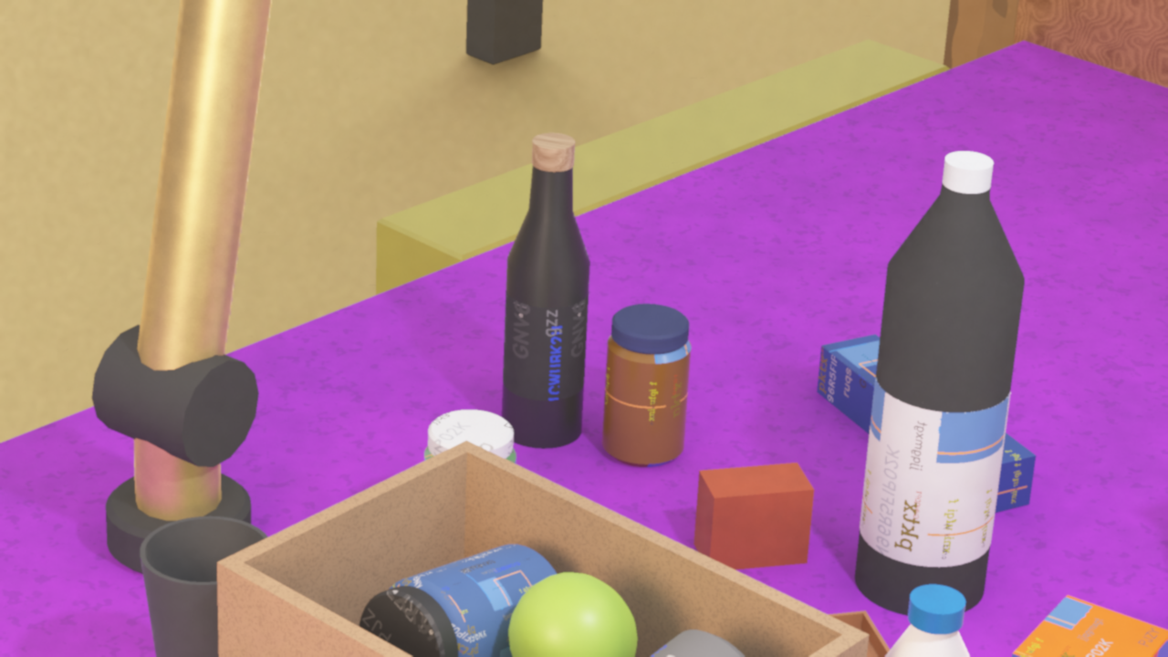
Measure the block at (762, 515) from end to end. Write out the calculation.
Physical size ≈ 7.9 cm
Edge pixels: (695, 521), (811, 512)
Apparent size = √((811 - 695)² + (521 - 512)²) = 116 px
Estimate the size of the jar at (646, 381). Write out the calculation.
Physical size ≈ 11.8 cm
Edge pixels: (642, 467), (651, 303)
Apparent size = √((651 - 642)² + (467 - 303)²) = 164 px
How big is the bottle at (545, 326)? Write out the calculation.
Physical size ≈ 23.6 cm
Edge pixels: (541, 448), (553, 134)
Apparent size = √((553 - 541)² + (448 - 134)²) = 314 px
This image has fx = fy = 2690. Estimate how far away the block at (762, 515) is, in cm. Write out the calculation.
Distance from the camera = focal length × physical size / apparent size = 2690 × 7.9 / 116 = 183.2 cm
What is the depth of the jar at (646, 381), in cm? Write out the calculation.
Distance from the camera = focal length × physical size / apparent size = 2690 × 11.8 / 164 = 193.5 cm
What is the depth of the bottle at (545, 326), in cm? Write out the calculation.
Distance from the camera = focal length × physical size / apparent size = 2690 × 23.6 / 314 = 202.2 cm
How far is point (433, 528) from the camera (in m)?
1.612
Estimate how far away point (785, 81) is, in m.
3.234
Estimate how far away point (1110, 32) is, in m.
2.712
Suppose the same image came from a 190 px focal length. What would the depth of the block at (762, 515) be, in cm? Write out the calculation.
Distance from the camera = focal length × physical size / apparent size = 190 × 7.9 / 116 = 12.9 cm
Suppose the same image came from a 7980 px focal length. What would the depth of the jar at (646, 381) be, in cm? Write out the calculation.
Distance from the camera = focal length × physical size / apparent size = 7980 × 11.8 / 164 = 574.2 cm
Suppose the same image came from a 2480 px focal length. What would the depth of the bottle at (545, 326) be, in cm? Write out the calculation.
Distance from the camera = focal length × physical size / apparent size = 2480 × 23.6 / 314 = 186.4 cm
